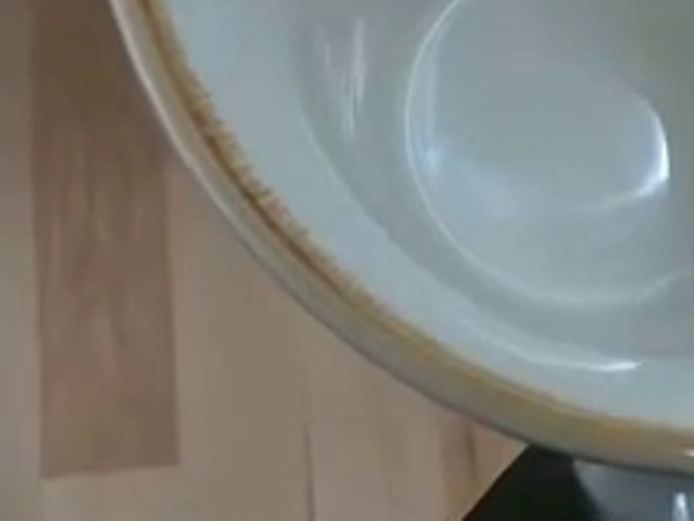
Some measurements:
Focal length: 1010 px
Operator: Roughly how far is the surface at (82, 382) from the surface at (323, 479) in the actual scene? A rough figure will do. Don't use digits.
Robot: nine centimetres
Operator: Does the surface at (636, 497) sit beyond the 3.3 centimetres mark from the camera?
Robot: yes
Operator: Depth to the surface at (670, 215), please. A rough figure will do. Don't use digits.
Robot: eleven centimetres
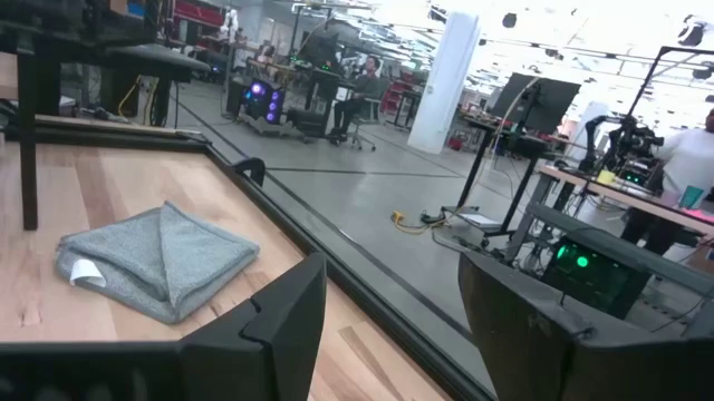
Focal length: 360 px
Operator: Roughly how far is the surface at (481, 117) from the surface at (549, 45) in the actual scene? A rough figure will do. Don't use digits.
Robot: two hundred eight centimetres
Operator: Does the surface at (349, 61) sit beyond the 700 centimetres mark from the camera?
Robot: no
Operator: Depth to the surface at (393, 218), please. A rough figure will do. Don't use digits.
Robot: three hundred fourteen centimetres
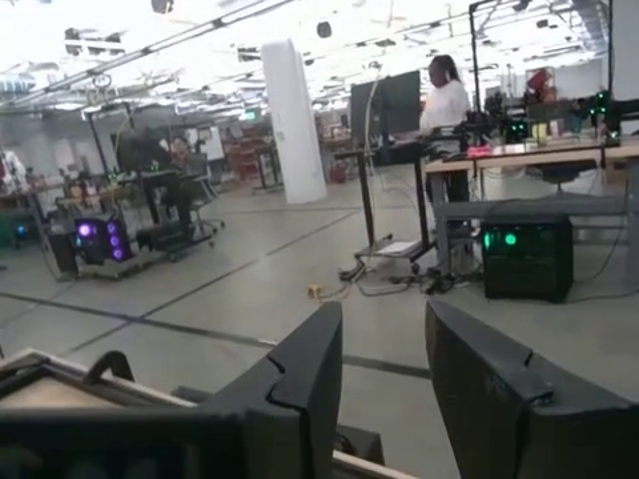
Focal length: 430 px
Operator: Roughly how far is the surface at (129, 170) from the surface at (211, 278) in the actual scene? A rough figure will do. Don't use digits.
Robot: one hundred seventy-two centimetres
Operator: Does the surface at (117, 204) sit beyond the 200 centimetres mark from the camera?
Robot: yes
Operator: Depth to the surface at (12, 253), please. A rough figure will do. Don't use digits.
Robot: five hundred eighty-two centimetres
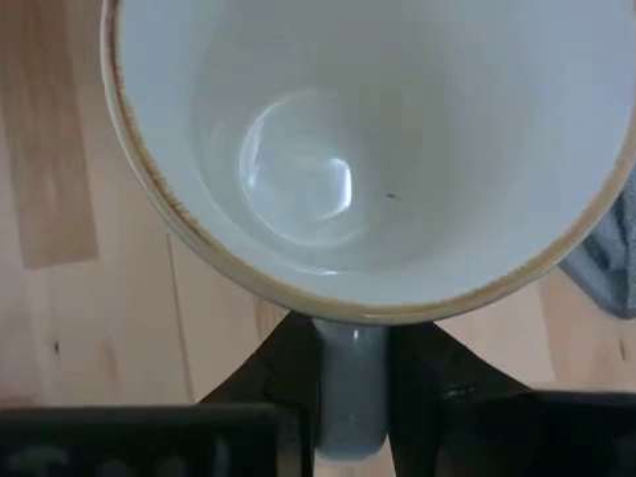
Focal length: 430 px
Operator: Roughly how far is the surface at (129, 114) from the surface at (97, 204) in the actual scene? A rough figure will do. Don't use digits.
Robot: twenty-one centimetres
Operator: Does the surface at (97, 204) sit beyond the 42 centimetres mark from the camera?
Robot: no
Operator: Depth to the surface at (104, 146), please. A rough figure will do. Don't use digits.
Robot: twenty-six centimetres
